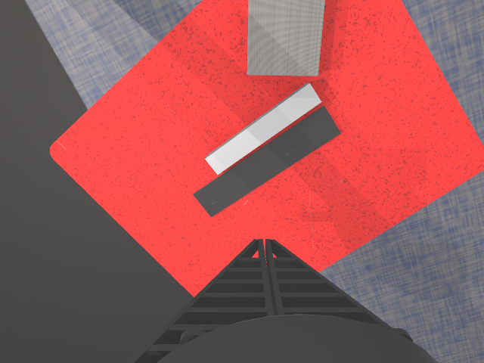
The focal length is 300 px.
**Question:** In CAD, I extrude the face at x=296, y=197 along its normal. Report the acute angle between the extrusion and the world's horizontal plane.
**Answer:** 90°.

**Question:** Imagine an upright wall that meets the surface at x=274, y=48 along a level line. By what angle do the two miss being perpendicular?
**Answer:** 0°.

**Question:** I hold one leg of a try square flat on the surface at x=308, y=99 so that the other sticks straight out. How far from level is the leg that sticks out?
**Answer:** 90°.

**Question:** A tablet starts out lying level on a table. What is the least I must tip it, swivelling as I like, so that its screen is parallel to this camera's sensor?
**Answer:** 19°.

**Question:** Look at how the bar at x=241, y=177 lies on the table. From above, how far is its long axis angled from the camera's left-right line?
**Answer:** 35°.

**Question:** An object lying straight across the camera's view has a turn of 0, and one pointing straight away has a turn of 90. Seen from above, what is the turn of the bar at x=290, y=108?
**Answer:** 36°.

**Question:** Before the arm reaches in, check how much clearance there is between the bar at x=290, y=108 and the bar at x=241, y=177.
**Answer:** 0.5cm.

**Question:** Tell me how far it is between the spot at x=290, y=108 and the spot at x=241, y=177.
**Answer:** 9.1cm.

